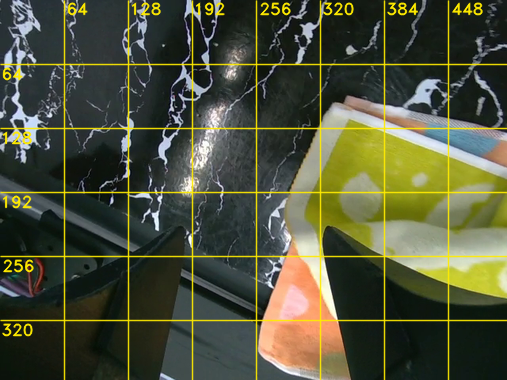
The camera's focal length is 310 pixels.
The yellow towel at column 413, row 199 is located 132 mm from the end effector's fingertips.
